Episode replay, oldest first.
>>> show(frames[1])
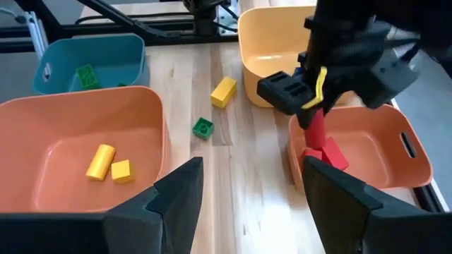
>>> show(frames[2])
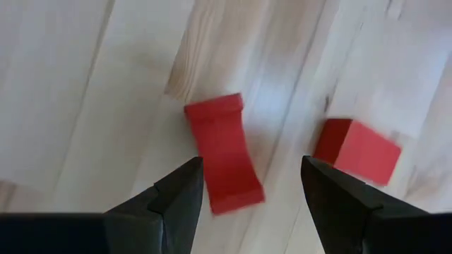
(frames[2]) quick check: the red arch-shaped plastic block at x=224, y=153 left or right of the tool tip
Confirmed: left.
